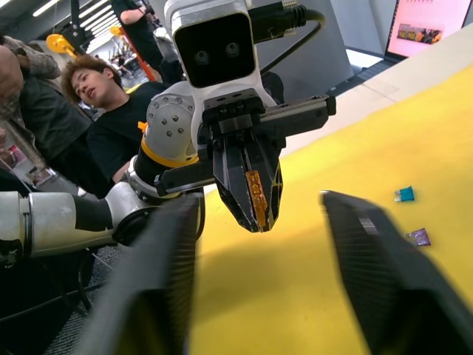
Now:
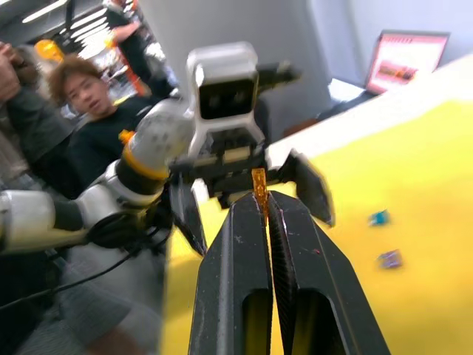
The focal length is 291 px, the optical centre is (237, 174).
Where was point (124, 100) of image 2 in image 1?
[136, 89]
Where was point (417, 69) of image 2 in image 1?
[440, 30]
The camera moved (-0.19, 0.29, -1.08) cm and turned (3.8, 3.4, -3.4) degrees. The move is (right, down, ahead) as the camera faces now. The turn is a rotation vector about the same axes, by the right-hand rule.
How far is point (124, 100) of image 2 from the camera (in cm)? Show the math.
In image 1: (136, 89)
Lens distortion: small
Corrected for the turn = (136, 89) rotated by (-3.8, -3.4, 3.4) degrees = (123, 102)
Shift in y = 102 - 100 = 2 px, too small to triangulate
Estimated depth: about 103.0 cm
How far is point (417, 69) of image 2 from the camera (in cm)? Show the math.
In image 1: (440, 30)
Lens distortion: small
Corrected for the turn = (440, 30) rotated by (-3.8, -3.4, 3.4) degrees = (417, 69)
Shift in x = 417 - 417 = 0 px, too small to triangulate
Estimated depth: about 100.1 cm
